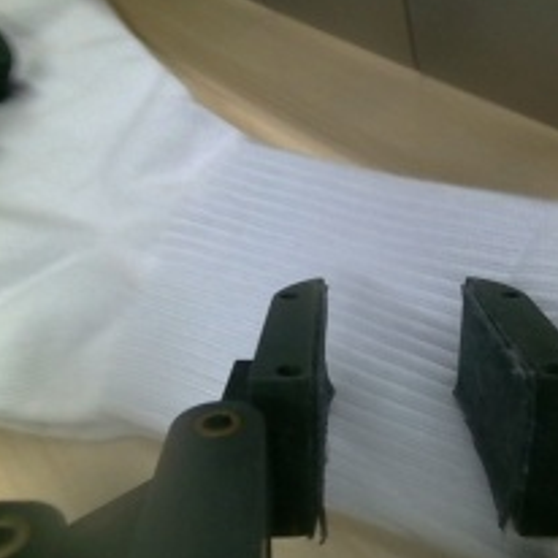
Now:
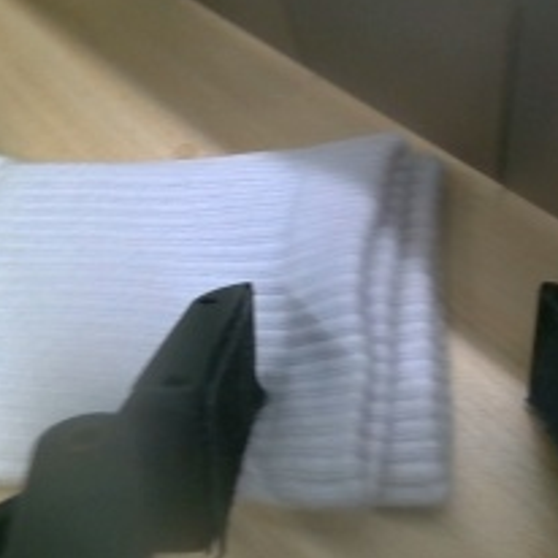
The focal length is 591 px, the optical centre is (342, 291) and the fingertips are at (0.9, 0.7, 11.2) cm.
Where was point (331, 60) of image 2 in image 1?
out of view
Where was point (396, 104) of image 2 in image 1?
[339, 21]
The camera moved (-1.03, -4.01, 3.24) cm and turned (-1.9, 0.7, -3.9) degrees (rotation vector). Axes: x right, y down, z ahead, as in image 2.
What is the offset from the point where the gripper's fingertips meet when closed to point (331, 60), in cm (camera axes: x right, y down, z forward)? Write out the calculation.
In image 1: out of view, so can't triangulate
Depth by eye ≈ 13.6 cm
Right of the camera = (x - centre x) * depth / focal length = (331 - 342) * 13.6 / 591 = -0.3 cm
Down from the camera = (y - centre y) * depth / focal length = (60 - 291) * 13.6 / 591 = -5.3 cm
Offset = (right, down, depth) - fingertips = (-0.3, -5.3, 13.6) - (0.9, 0.7, 11.2) = (-1.2, -6.0, 2.4) cm
Between the fingers? no
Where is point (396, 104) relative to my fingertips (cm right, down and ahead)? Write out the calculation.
In image 1: (339, 21)
Lens distortion: small
Corrected for the turn = (339, 21) rotated by (1.9, -0.7, 3.9) degrees = (351, -3)
Disparity in y = -3 - 104 = -107 px
Pixels from centre = -3 - 291 = -294 px
Depth = (focal length * move down - pixels from centre * move ahead) / disparity = (591 * (-4.01) - (-294) * 3.24) / (-107) = (-2369.91 - (-952.56)) / (-107) = -1417.35 / (-107) = 13.2 cm
Right of the camera = (x - centre x) * depth / focal length = (396 - 342) * 13.2 / 591 = 1.2 cm
Down from the camera = (y - centre y) * depth / focal length = (104 - 291) * 13.2 / 591 = -4.2 cm
Offset = (right, down, depth) - fingertips = (1.2, -4.2, 13.2) - (0.9, 0.7, 11.2) = (0.3, -4.9, 2.0) cm
Between the fingers? no
